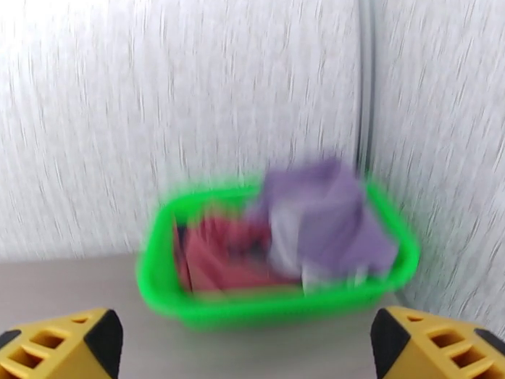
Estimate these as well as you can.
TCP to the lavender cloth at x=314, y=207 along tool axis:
28.0 centimeters
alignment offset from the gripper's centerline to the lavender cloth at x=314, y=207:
right: 8.1 centimeters / down: 13.0 centimeters
